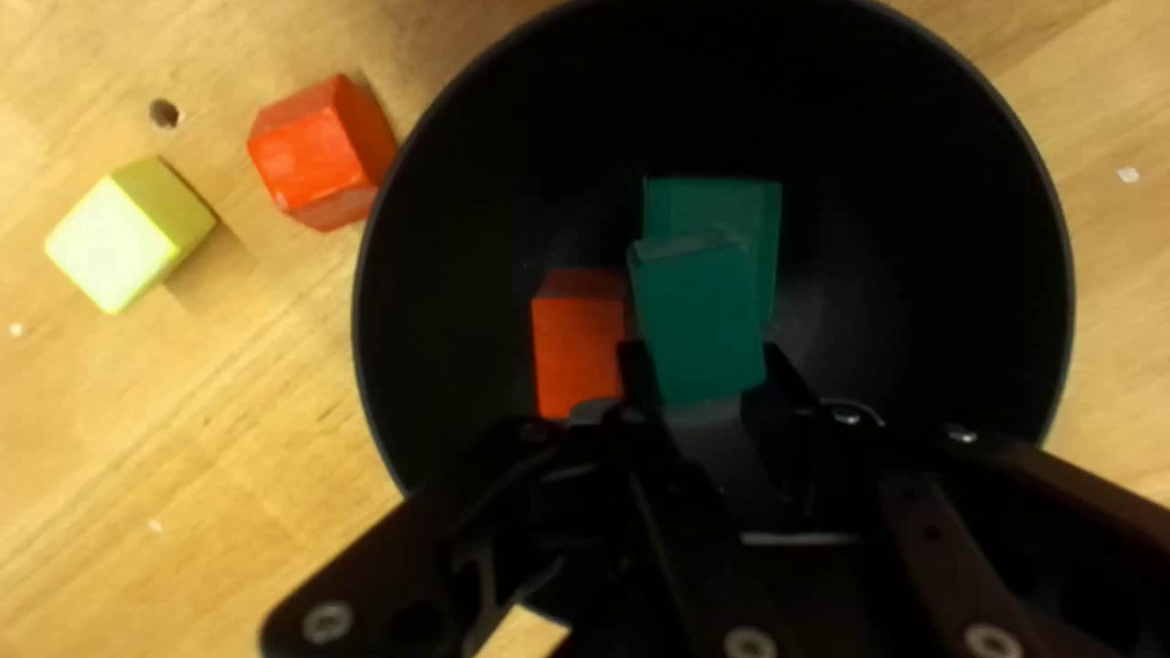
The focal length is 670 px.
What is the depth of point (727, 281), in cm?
14.9
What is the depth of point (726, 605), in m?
0.073
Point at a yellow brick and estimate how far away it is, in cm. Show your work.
Pixel: (140, 222)
Edge pixels: (76, 285), (181, 180)
Apparent span = sqrt((181 - 76)^2 + (285 - 180)^2) = 148 px
True span ≈ 4.4 cm
Distance from the camera = focal length * true span / apparent span = 670 * 4.4 / 148 = 19.9 cm
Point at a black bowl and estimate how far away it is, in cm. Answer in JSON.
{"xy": [802, 92], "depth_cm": 17.3}
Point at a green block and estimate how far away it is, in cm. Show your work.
Pixel: (692, 281)
Edge pixels: (639, 325), (755, 306)
Apparent span = sqrt((755 - 639)^2 + (325 - 306)^2) = 118 px
True span ≈ 2.6 cm
Distance from the camera = focal length * true span / apparent span = 670 * 2.6 / 118 = 14.8 cm
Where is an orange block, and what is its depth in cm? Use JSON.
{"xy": [323, 144], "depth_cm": 18.1}
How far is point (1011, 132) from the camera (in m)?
0.141
